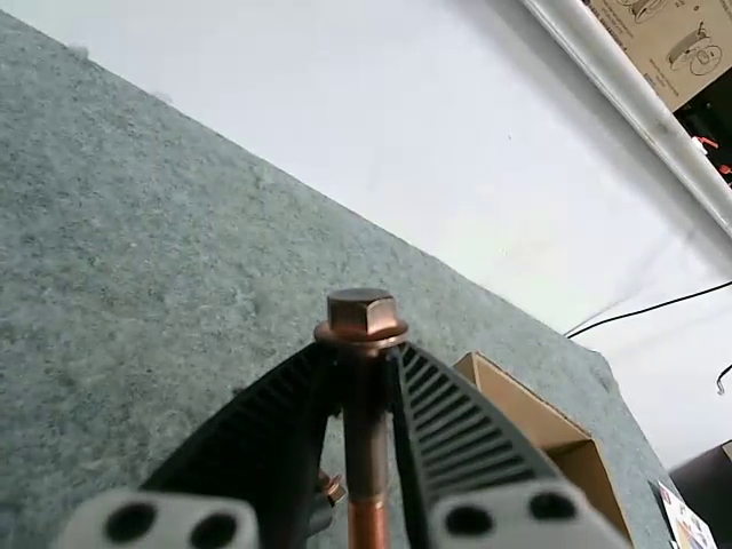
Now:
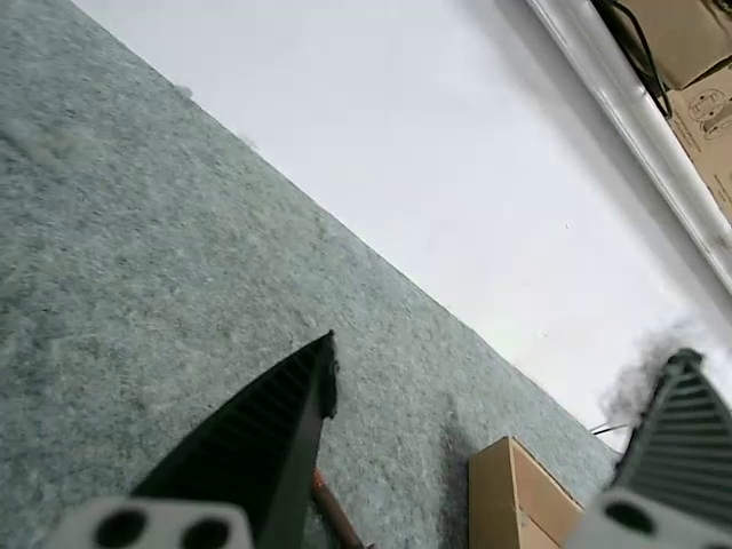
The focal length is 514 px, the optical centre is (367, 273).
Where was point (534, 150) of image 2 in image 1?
[463, 61]
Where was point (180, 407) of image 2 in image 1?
[114, 377]
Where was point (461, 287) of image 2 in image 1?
[414, 216]
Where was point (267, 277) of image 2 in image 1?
[200, 234]
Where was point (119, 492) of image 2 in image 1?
[56, 469]
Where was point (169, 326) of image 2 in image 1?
[93, 298]
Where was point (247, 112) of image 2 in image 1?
[154, 65]
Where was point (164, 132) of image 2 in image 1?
[61, 98]
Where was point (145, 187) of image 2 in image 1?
[47, 159]
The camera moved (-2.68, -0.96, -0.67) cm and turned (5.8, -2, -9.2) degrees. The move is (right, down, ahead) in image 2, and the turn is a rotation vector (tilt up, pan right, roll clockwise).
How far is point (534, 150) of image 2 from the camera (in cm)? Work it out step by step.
Match in image 1: (463, 61)
Lens distortion: small
Corrected for the turn = (463, 61) rotated by (-5.8, 2, 9.2) degrees = (506, 137)
Parallax in x = 506 - 534 = -28 px
Pixels from centre = 506 - 367 = 139 px
Depth = (focal length * move right - pixels from centre * move ahead) / parallax = (514 * (-2.68) - 139 * (-0.67)) / (-28) = (-1377.52 - (-93.13)) / (-28) = -1284.39 / (-28) = 45.9 cm
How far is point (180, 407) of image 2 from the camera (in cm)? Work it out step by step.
Match in image 1: (114, 377)
Lens distortion: small
Corrected for the turn = (114, 377) rotated by (-5.8, 2, 9.2) degrees = (113, 389)
Parallax in x = 113 - 180 = -67 px
Pixels from centre = 113 - 367 = -254 px
Depth = (focal length * move right - pixels from centre * move ahead) / parallax = (514 * (-2.68) - (-254) * (-0.67)) / (-67) = (-1377.52 - 170.18) / (-67) = -1547.7 / (-67) = 23.1 cm
